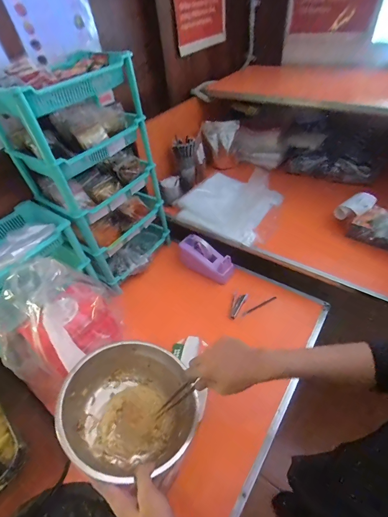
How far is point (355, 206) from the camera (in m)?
0.795
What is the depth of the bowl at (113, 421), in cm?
48.9
